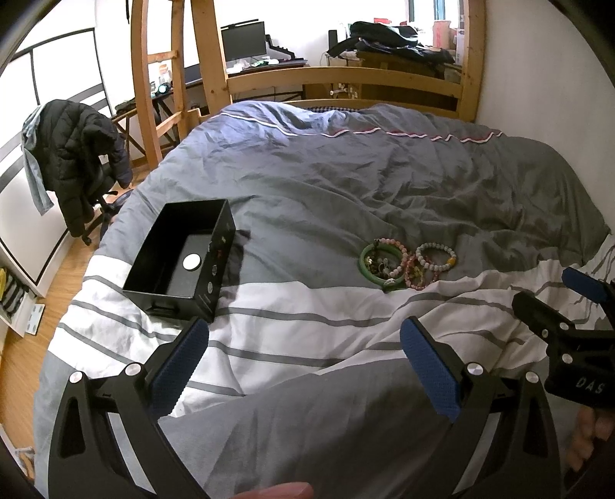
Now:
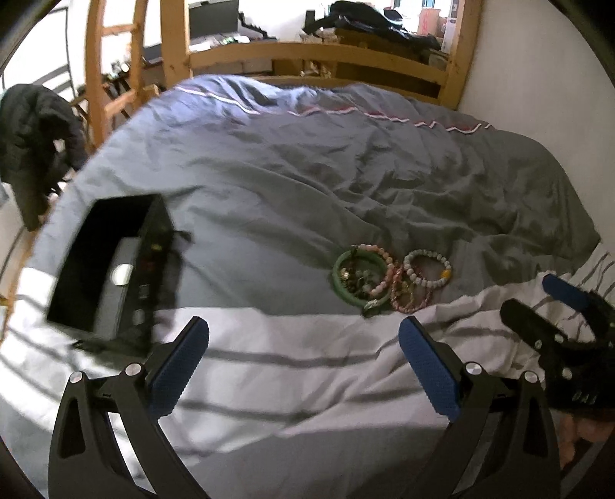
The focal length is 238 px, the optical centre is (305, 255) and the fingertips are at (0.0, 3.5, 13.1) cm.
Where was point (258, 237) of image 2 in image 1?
[302, 234]
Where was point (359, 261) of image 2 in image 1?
[380, 251]
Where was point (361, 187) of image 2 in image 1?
[383, 195]
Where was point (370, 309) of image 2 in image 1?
[388, 286]
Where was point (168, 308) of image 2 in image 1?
[231, 285]
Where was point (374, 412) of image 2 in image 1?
[387, 356]
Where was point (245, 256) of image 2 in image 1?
[293, 248]
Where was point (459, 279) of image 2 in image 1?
[462, 266]
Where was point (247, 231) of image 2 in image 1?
[294, 230]
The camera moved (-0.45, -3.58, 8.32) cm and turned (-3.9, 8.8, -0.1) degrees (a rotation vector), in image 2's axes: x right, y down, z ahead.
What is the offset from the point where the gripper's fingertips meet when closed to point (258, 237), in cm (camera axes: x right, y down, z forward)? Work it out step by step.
In image 1: (302, 234)
Lens distortion: small
Corrected for the turn = (302, 234) rotated by (3.9, -8.8, 0.1) degrees = (265, 217)
Parallax in y = 217 - 237 = -20 px
Pixels from centre = 217 - 255 = -38 px
Depth = (focal length × move down - pixels from centre × move ahead) / parallax = (238 × (-3.58) - (-38) × 8.32) / (-20) = (-852.04 - (-316.16)) / (-20) = -535.88 / (-20) = 26.8 cm
Right of the camera = (x - centre x) × depth / focal length = (258 - 305) × 26.8 / 238 = -5.3 cm
Down from the camera = (y - centre y) × depth / focal length = (237 - 255) × 26.8 / 238 = -2.0 cm
From the fingertips = (right, down, depth) - fingertips = (-5.3, -2.0, 26.8) - (0.0, 3.5, 13.1) = (-5.3, -5.5, 13.7) cm
Between the fingers? no
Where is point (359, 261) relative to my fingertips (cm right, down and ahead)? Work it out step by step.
In image 1: (380, 251)
Lens distortion: small
Corrected for the turn = (380, 251) rotated by (3.9, -8.8, 0.1) degrees = (342, 235)
Parallax in y = 235 - 261 = -26 px
Pixels from centre = 235 - 255 = -20 px
Depth = (focal length × move down - pixels from centre × move ahead) / parallax = (238 × (-3.58) - (-20) × 8.32) / (-26) = (-852.04 - (-166.4)) / (-26) = -685.64 / (-26) = 26.4 cm
Right of the camera = (x - centre x) × depth / focal length = (359 - 305) × 26.4 / 238 = 6.0 cm
Down from the camera = (y - centre y) × depth / focal length = (261 - 255) × 26.4 / 238 = 0.7 cm
From the fingertips = (right, down, depth) - fingertips = (6.0, 0.7, 26.4) - (0.0, 3.5, 13.1) = (6.0, -2.8, 13.3) cm
Between the fingers? no
